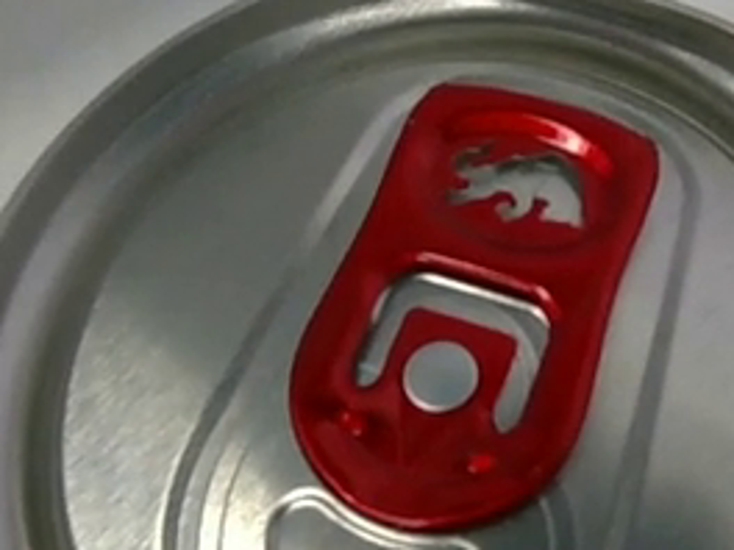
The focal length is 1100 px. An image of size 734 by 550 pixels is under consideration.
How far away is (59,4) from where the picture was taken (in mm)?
247

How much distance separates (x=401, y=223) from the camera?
0.252 ft

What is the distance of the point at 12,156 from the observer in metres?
0.233

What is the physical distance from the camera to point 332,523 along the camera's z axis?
75mm

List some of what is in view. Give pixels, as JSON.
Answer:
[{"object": "silver can", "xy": [446, 431]}]

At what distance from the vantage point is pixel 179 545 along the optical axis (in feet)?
0.248

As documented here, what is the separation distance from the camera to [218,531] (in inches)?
2.97
